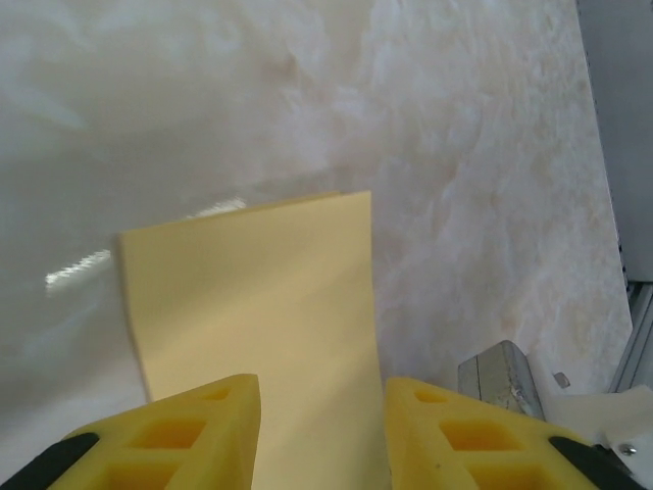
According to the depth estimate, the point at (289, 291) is 0.154 meters from the camera.
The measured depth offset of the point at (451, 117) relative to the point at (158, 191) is 0.109 meters.
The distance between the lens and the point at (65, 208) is 0.107 meters.
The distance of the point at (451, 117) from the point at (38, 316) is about 0.218 meters.
